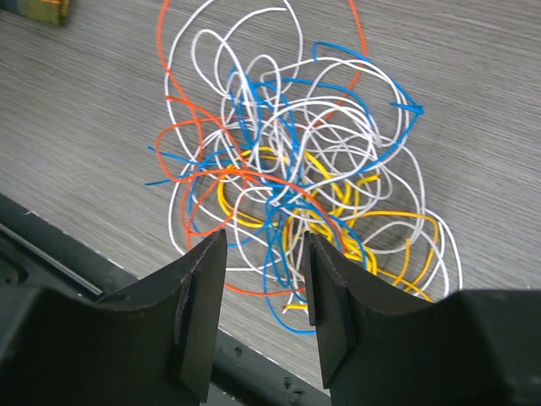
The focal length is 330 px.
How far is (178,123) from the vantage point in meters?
0.277

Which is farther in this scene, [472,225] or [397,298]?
[472,225]

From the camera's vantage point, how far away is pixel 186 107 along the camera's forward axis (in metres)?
0.276

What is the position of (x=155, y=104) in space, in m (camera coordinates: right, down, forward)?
(-0.100, -0.084, 0.284)

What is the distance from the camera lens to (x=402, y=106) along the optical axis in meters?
0.224

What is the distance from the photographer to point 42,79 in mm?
318

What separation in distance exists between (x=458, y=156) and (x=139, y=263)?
26.3 centimetres

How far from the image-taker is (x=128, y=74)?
29.2 centimetres

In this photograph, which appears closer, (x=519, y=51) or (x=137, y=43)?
(x=519, y=51)

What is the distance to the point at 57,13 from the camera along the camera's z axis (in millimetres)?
300

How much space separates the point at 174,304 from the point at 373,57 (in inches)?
8.99

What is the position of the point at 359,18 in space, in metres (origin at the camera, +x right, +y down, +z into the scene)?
(0.064, -0.135, 0.240)

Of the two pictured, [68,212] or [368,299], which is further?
[68,212]

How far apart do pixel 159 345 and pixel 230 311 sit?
0.208m

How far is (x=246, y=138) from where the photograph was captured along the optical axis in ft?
0.843

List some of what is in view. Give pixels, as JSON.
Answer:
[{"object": "cables", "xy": [287, 199]}]

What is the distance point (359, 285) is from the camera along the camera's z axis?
8.7 cm

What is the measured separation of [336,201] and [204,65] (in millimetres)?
158
